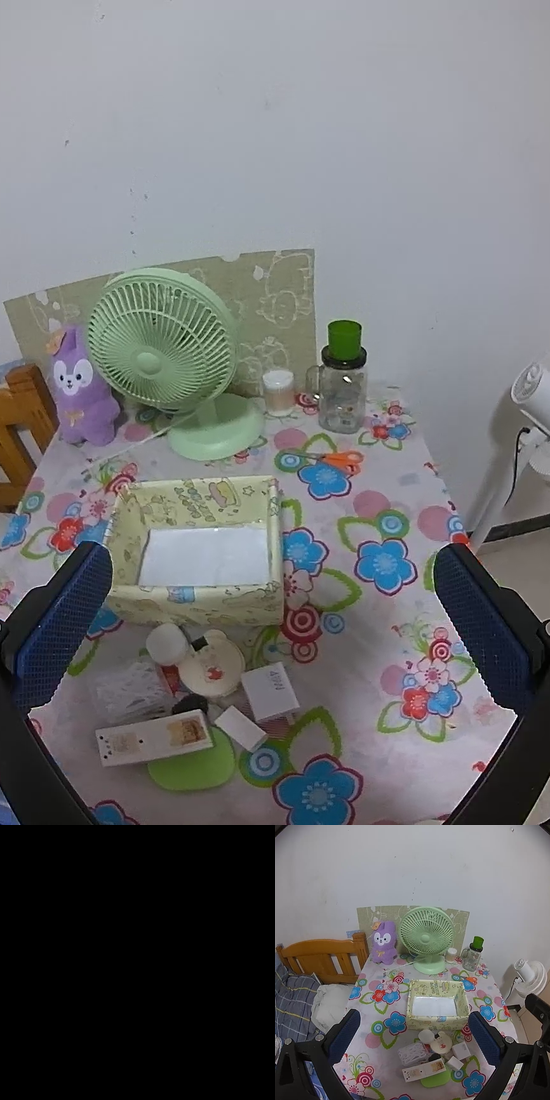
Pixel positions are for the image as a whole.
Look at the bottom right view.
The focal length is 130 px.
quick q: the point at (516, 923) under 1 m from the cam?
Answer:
yes
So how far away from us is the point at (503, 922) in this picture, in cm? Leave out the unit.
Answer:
61.9
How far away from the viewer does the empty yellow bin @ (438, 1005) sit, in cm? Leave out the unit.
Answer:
47.7
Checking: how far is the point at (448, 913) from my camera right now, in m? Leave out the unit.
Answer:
0.626
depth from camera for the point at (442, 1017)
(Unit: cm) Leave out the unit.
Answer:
34.1
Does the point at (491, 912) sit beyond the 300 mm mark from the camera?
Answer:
yes
